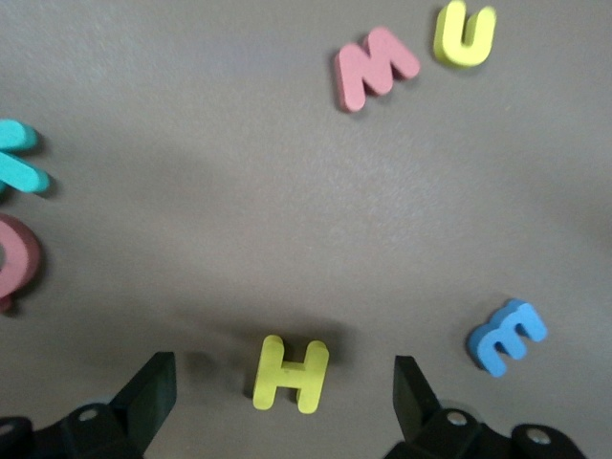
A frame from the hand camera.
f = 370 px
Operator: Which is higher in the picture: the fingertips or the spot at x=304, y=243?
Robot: the spot at x=304, y=243
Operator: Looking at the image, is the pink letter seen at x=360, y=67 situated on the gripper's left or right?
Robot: right
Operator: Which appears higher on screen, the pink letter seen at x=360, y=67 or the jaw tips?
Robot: the pink letter seen at x=360, y=67
